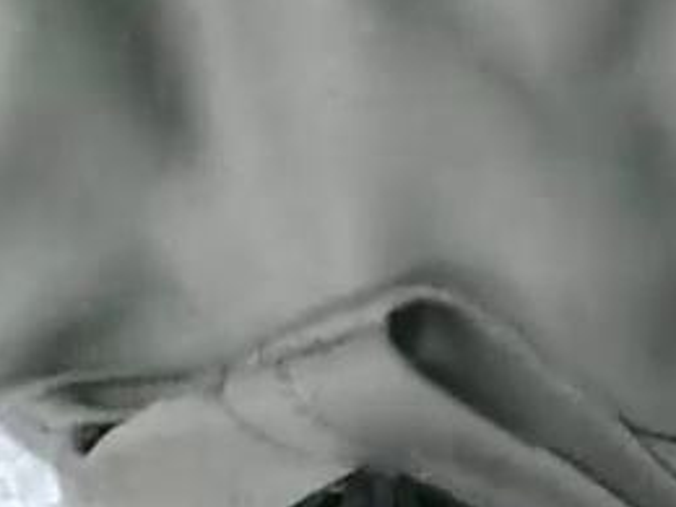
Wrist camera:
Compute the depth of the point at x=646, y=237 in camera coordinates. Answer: 12.6 centimeters
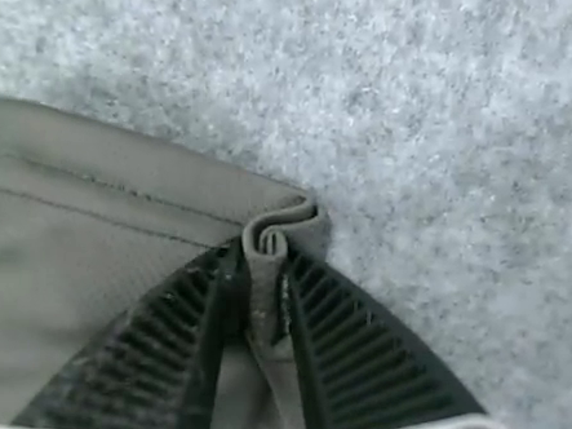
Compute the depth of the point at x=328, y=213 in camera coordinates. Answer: 14.9 centimeters
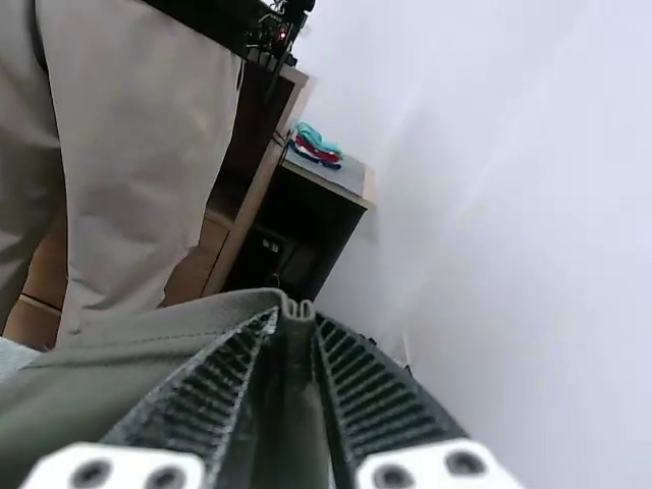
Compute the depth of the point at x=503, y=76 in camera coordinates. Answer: 102.3 centimeters
